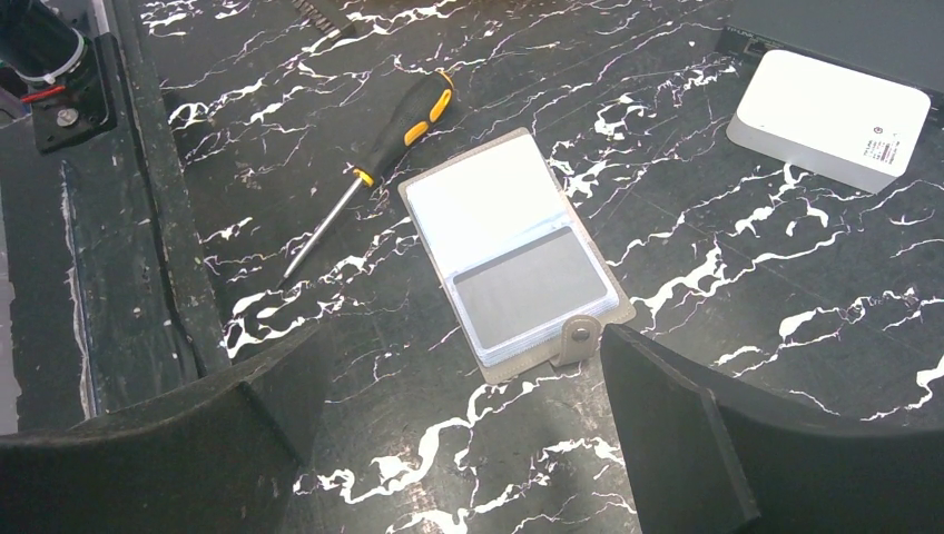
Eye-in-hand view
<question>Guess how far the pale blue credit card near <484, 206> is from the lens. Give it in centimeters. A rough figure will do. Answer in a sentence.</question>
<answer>Seen from the camera, the pale blue credit card near <484, 206> lies at a depth of 33 centimeters.</answer>
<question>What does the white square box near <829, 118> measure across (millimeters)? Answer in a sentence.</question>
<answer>To grasp the white square box near <829, 118>, the gripper must open about 74 millimeters.</answer>
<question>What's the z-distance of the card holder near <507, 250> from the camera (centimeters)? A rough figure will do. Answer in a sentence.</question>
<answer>Along the camera's viewing axis, the card holder near <507, 250> is 32 centimeters out.</answer>
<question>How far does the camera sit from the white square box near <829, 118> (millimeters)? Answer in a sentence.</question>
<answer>The white square box near <829, 118> sits 313 millimeters from the camera.</answer>
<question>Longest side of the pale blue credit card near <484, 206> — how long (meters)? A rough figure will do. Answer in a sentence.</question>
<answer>Judging from the image, the pale blue credit card near <484, 206> is about 0.09 meters long.</answer>
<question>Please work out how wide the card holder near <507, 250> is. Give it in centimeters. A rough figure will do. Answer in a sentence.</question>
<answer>The width across the card holder near <507, 250> works out to 10 centimeters.</answer>
